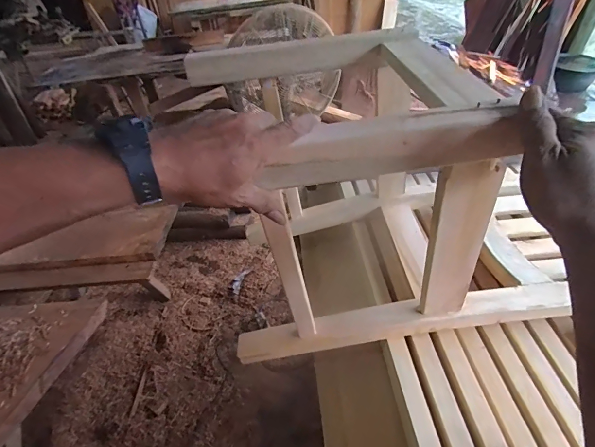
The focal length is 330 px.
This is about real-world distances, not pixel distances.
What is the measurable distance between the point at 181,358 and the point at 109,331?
37.3 cm

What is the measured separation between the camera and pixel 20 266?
96.7 centimetres

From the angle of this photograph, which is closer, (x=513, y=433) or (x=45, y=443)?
(x=513, y=433)

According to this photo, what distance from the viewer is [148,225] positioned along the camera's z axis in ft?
3.355

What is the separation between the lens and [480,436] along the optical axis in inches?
20.18

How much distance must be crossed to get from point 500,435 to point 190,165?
60.3 cm

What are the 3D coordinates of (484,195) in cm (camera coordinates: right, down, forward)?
(22.8, -3.4, 40.7)

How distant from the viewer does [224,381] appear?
1.524 meters

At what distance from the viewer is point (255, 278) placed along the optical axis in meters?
1.872

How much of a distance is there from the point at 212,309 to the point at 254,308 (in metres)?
0.233

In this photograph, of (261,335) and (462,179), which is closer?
(462,179)

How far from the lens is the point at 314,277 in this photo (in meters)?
0.946

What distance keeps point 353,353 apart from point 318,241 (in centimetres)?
33.2

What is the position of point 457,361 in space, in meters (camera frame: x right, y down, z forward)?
(0.290, 0.251, 0.609)

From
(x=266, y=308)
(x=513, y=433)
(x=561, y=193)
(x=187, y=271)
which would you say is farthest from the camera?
(x=187, y=271)

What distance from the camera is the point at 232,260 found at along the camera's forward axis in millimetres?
2072

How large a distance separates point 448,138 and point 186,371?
1588mm

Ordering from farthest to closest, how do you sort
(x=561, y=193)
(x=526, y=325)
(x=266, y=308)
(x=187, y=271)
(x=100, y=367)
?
(x=187, y=271)
(x=266, y=308)
(x=100, y=367)
(x=526, y=325)
(x=561, y=193)

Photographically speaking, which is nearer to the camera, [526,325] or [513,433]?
[513,433]

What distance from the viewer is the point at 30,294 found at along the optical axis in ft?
3.307

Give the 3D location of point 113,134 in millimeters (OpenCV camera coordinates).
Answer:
(-140, -68, 254)

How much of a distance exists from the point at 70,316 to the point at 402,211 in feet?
2.730

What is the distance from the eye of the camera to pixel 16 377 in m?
0.705
